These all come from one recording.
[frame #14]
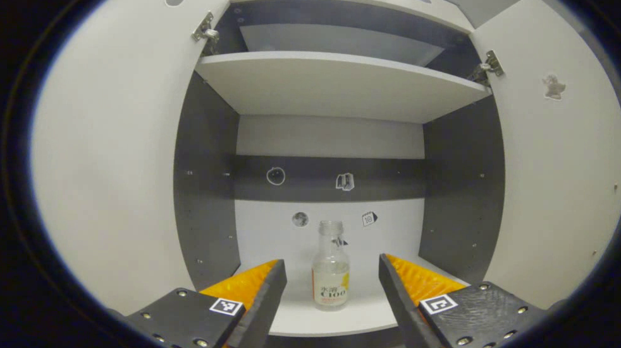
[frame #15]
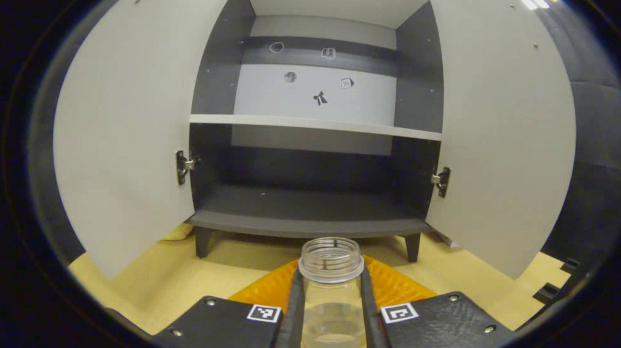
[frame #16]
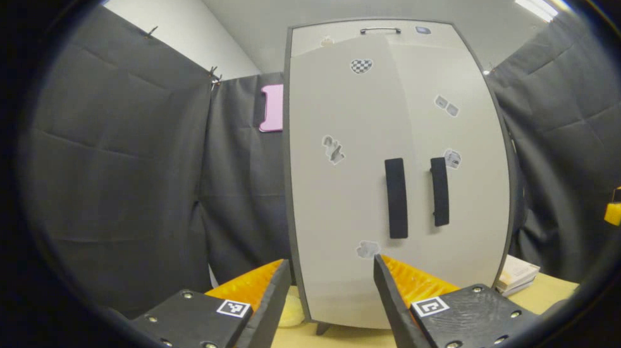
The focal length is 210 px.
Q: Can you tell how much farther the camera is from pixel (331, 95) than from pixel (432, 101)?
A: The depth of pixel (331, 95) exceeds that of pixel (432, 101) by 3.1 inches.
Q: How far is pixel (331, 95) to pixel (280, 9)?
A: The real-world distance between pixel (331, 95) and pixel (280, 9) is approximately 85.2 inches.
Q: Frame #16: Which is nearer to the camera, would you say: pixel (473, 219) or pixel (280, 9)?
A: Out of pixel (473, 219) and pixel (280, 9), closest to the camera is pixel (473, 219).
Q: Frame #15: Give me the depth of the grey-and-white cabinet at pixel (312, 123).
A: Measured from the camera, the grey-and-white cabinet at pixel (312, 123) is 11.9 inches away.
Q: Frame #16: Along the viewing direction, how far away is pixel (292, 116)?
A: From the look of it, pixel (292, 116) is 18.6 inches from the camera.
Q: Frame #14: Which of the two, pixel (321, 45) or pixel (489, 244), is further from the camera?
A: Of pixel (321, 45) and pixel (489, 244), the camera is farther from pixel (321, 45).
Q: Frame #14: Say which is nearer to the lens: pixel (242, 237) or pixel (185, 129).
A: In the depth comparison of pixel (242, 237) and pixel (185, 129), the closer one is pixel (185, 129).
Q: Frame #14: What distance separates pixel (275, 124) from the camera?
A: From where the picture was taken, pixel (275, 124) is about 19.2 inches away.
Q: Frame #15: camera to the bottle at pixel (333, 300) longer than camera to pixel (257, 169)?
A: No
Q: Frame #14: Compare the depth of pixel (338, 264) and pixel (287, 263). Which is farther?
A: Between pixel (338, 264) and pixel (287, 263), the object deeper in the scene is pixel (287, 263).
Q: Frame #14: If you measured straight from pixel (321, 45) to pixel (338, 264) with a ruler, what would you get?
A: Taking depth into account, pixel (321, 45) and pixel (338, 264) are 20.6 inches apart.
